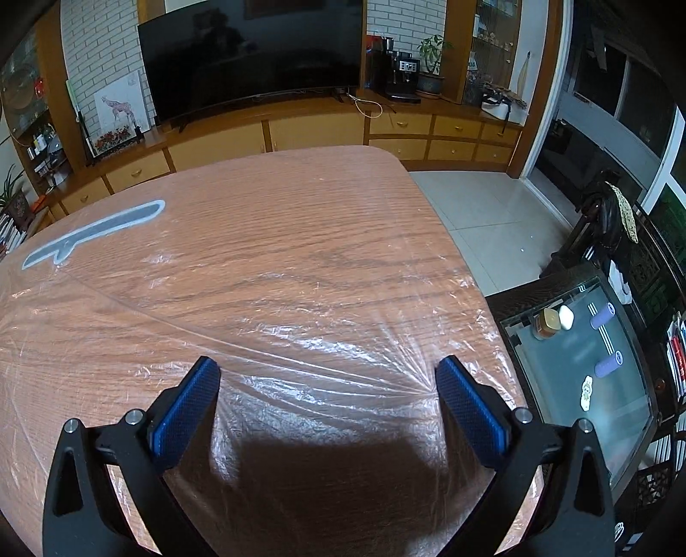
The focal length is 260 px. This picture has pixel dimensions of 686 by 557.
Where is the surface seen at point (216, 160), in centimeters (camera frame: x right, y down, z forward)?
(-64.4, -72.8, 126.5)

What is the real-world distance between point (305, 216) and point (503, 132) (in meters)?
2.229

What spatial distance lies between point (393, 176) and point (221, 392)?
20.0cm

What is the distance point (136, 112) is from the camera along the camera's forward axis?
3.634ft

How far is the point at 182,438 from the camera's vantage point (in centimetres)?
6.8

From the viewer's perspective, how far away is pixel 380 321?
4.98 inches

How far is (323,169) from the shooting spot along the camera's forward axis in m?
0.208

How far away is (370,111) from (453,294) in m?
1.531

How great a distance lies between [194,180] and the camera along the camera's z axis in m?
0.209

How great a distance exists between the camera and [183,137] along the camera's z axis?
1.092m

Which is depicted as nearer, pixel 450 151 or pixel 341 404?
pixel 341 404

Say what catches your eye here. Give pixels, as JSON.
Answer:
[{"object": "glass-topped low table", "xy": [591, 364]}]

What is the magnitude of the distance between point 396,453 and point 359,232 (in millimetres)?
126

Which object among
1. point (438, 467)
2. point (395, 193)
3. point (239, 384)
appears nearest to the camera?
point (438, 467)

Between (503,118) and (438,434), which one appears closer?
(438,434)

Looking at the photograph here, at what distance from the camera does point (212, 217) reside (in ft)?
0.574

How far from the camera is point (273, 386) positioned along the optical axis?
0.356 feet

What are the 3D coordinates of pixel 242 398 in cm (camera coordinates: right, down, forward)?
(-3.9, 4.8, 10.5)
